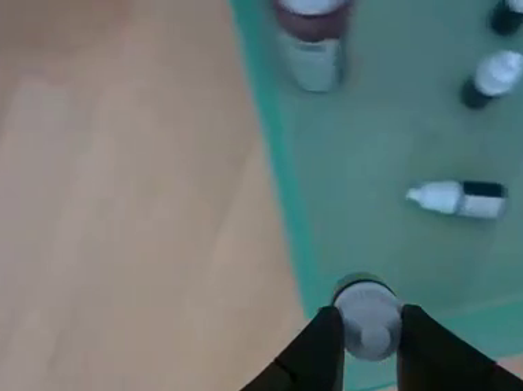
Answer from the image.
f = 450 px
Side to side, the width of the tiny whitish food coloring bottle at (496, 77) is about 1.9cm.
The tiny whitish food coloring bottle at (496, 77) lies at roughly 20.4cm from the camera.
